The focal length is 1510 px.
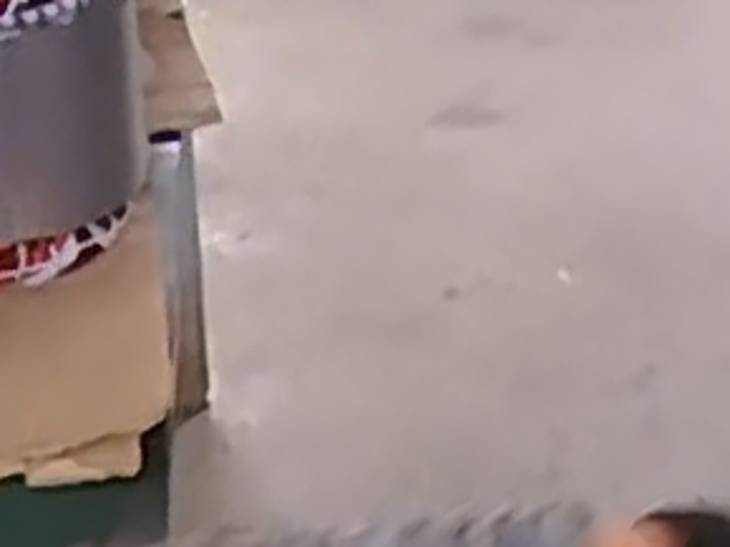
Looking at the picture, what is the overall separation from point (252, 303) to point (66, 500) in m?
1.508

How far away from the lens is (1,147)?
26.44 inches

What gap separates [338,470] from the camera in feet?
5.824

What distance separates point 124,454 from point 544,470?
1104mm

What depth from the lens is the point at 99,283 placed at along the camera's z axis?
742mm

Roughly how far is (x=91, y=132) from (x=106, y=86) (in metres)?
0.022

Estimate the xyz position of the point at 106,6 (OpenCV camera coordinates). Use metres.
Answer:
(-0.117, -0.121, 0.692)

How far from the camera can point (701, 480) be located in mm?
1740

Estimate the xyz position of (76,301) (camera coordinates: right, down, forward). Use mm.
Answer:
(-138, 13, 729)

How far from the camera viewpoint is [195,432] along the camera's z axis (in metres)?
1.807

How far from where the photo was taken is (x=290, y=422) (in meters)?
1.788

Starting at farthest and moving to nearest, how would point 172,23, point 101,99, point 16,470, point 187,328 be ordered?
1. point 187,328
2. point 172,23
3. point 101,99
4. point 16,470

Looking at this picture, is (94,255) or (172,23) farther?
(172,23)

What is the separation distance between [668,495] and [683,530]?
1370mm

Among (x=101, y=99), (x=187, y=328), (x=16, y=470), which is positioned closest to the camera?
(x=16, y=470)

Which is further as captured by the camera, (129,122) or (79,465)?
(129,122)

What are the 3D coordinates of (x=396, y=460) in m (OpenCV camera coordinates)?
(0.037, 0.217, 1.754)

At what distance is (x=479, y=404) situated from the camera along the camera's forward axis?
173.6 cm

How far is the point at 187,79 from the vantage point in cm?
100.7

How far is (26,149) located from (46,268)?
0.067 meters

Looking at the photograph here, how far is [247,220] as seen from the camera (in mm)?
2106

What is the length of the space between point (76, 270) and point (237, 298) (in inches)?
53.65

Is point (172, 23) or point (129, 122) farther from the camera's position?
point (172, 23)
